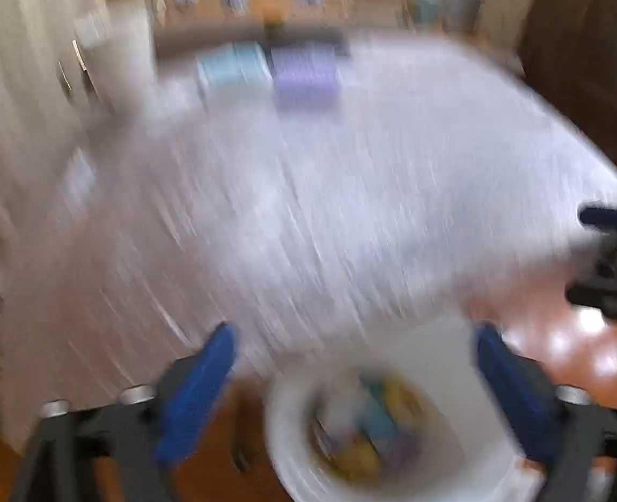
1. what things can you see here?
a big shiny table, two small box-like things on it, a bin and a pair of gripper fingers.
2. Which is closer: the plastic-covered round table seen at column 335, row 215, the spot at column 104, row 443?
spot at column 104, row 443
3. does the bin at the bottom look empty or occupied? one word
occupied
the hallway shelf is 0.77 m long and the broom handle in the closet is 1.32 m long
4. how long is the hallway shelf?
0.77 m
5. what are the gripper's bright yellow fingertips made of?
can't tell, and they're blue, not yellow
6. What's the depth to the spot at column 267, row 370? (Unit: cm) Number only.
17.0
